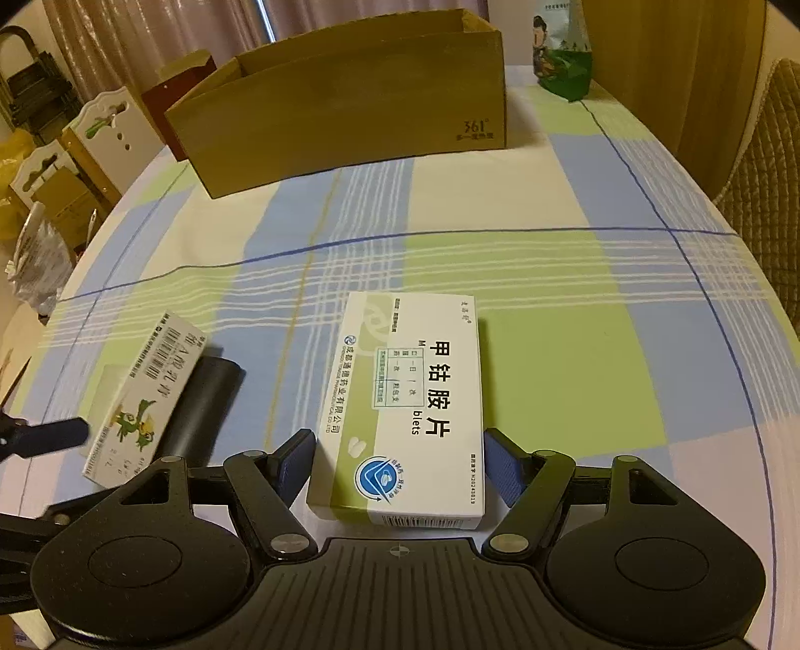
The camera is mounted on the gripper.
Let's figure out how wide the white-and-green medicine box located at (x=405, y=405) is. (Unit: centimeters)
6.1 centimeters
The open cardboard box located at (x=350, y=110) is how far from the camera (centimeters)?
29.7 centimeters
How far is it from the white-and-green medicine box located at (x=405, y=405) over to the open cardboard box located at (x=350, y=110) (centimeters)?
29.0 centimeters
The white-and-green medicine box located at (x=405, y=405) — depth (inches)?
5.6 inches
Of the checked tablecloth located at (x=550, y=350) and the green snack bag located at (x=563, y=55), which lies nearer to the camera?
the checked tablecloth
